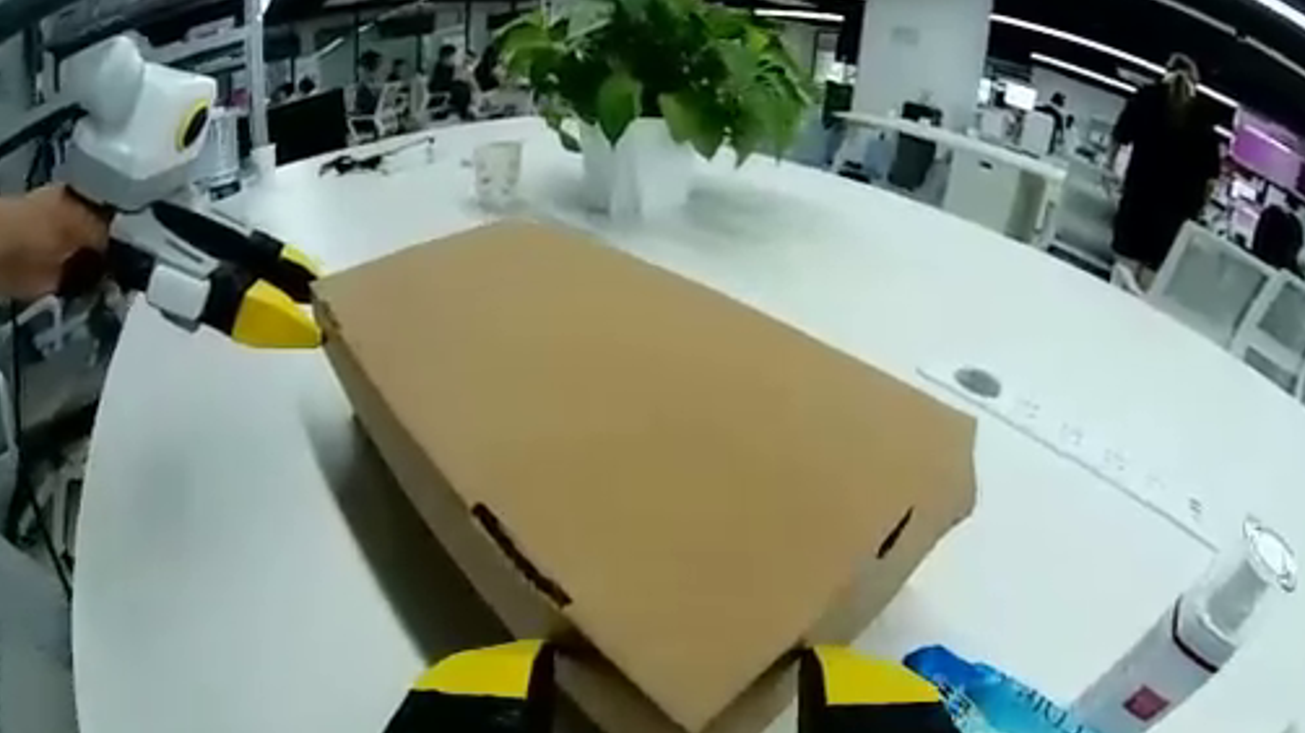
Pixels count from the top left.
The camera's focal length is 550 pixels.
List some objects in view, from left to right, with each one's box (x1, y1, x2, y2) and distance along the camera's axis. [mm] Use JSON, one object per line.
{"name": "white chair", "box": [374, 81, 411, 138], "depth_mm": 4694}
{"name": "white chair", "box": [408, 75, 434, 130], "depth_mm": 4758}
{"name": "white cup", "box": [473, 140, 523, 211], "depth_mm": 653}
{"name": "white chair", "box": [1050, 159, 1120, 286], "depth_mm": 2121}

